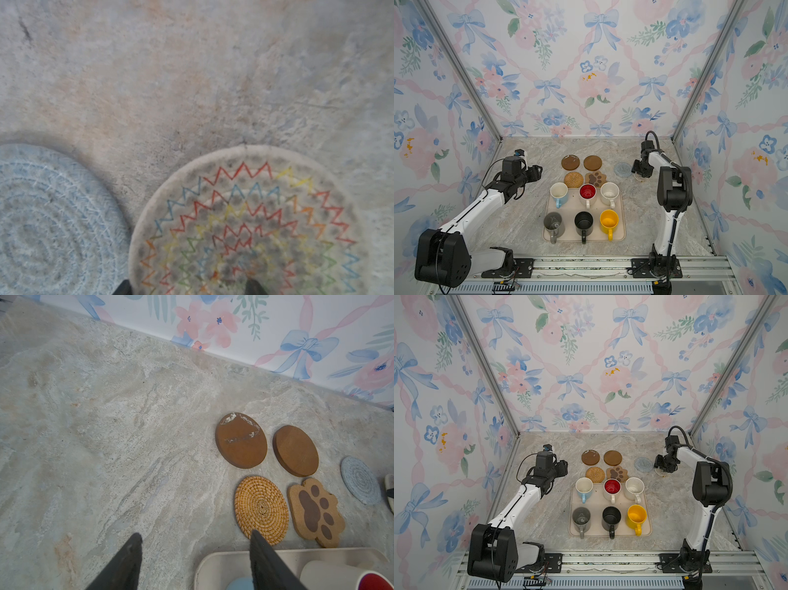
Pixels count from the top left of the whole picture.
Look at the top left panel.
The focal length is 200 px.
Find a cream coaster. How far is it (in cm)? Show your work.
Pixel: (259, 215)
Endpoints: (129, 270), (364, 229)
Size in pixels = sqrt((364 - 129)^2 + (270 - 229)^2) = 239 px
Actual size: about 11.1 cm
Depth = focal length * actual size / size in pixels = 200 * 11.1 / 239 = 9.3 cm
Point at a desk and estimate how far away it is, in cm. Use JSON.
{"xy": [198, 76], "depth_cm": 8.4}
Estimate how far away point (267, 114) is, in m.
0.083
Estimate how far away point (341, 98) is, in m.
0.078
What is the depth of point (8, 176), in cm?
10.2
